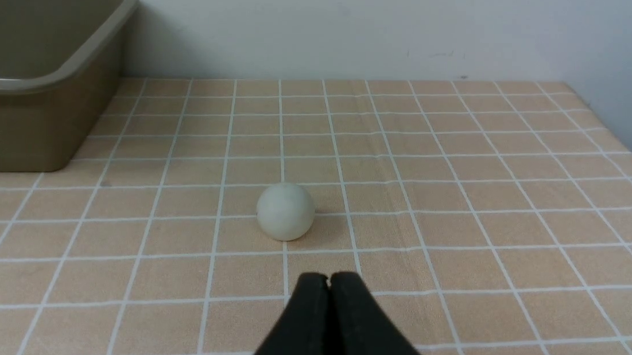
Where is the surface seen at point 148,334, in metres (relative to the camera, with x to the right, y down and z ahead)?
(-0.093, 0.087, 0.290)

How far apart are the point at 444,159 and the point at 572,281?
5.98 inches

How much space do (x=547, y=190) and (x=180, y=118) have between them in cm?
33.0

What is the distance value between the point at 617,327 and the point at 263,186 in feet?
0.83

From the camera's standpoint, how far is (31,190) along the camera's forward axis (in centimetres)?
39.6

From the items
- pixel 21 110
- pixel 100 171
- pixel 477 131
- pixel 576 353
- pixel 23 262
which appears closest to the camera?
pixel 576 353

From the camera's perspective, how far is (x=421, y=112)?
0.52 metres

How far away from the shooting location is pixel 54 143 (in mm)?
392

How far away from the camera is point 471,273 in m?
0.33

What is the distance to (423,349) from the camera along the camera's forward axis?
28.4 cm

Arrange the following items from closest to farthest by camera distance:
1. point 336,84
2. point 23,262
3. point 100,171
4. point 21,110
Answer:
point 23,262, point 21,110, point 100,171, point 336,84

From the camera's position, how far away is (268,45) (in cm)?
55.7

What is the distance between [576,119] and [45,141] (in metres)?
0.47

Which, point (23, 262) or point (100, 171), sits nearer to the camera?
point (23, 262)

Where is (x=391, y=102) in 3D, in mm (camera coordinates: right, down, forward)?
(78, -78, 540)

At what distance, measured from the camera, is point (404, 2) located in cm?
53.3

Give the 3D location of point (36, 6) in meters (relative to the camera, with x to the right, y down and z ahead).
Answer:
(-0.269, -0.165, 0.501)

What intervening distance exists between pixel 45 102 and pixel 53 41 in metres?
0.20

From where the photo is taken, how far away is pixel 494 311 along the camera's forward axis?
12.16 inches

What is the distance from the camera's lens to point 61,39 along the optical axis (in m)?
0.52

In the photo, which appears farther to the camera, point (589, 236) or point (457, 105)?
point (457, 105)

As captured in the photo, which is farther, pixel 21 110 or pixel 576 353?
pixel 21 110

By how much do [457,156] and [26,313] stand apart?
341mm
